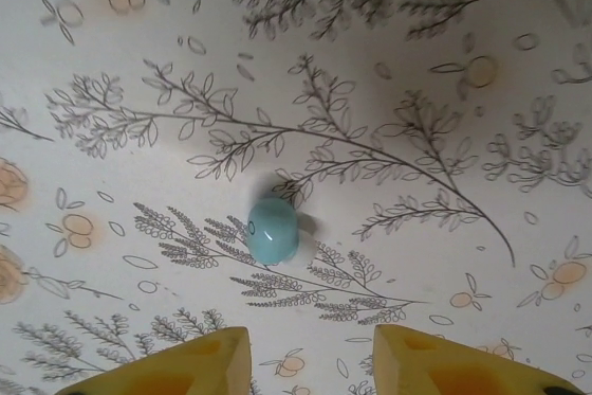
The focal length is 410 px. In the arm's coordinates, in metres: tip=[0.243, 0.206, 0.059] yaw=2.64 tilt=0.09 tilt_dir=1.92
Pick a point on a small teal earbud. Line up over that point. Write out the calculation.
Small teal earbud: pixel (273, 218)
Spot straight below the gripper: (302, 243)
Offset right in the picture ≈ -0.008 m
Offset up in the picture ≈ 0.009 m
Picture right, in the arm's axes = (cos(yaw), sin(yaw)) = (cos(2.64), sin(2.64)) = (-0.877, 0.481)
Picture up, in the arm's axes = (-sin(yaw), cos(yaw)) = (-0.481, -0.877)
Move = offset right × picture right + offset up × picture up = -0.008 × (-0.877, 0.481) + 0.009 × (-0.481, -0.877) = (0.003, -0.012) m
Target = tip + move = (0.243, 0.206) + (0.003, -0.012) = (0.246, 0.194) m
Length of the move = √(0.003² + (-0.012)²) = 0.012 m
Lined up already (within 0.02 m)? 0.012 < 0.02, so yes
